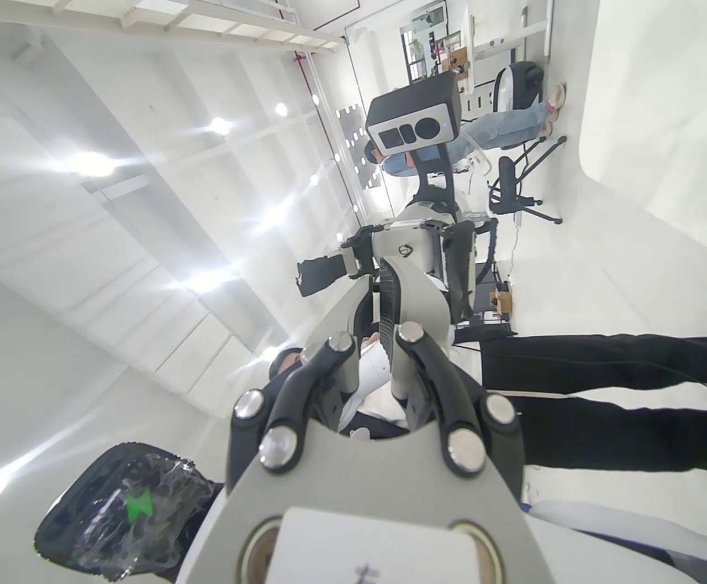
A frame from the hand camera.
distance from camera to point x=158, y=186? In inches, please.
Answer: I'd estimate 150.3 inches.
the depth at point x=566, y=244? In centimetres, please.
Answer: Somewhere near 205.8 centimetres.
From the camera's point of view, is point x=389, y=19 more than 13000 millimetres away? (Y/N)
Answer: N.
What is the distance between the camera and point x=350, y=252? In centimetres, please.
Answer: About 21.6 centimetres.
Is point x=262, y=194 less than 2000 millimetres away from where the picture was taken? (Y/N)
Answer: N.
